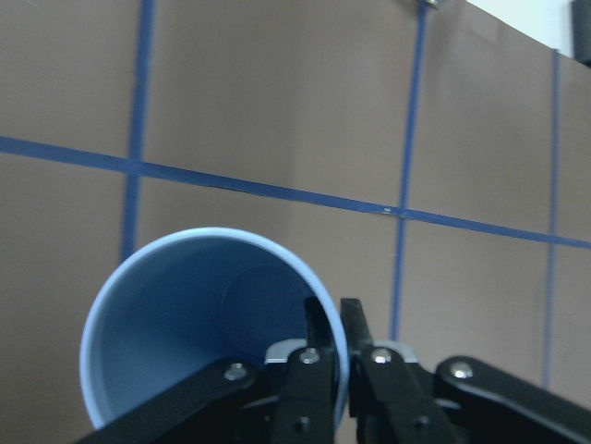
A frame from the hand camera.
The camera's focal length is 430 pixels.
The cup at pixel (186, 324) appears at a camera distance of 19 cm.
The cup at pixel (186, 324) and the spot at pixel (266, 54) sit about 24 cm from each other.
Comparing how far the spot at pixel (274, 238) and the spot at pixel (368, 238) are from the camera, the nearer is the spot at pixel (274, 238).
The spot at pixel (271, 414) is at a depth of 8 cm.
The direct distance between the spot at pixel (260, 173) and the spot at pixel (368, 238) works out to 13 cm.
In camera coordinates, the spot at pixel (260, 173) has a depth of 34 cm.
